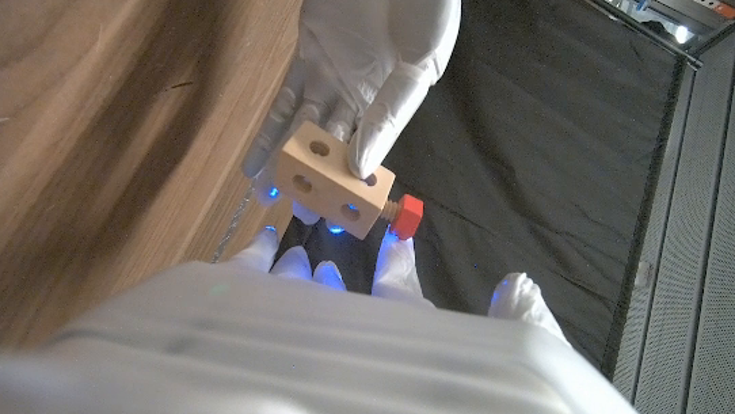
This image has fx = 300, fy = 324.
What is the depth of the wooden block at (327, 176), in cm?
16.7
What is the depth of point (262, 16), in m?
0.29
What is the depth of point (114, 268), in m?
0.24
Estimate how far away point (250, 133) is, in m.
0.36
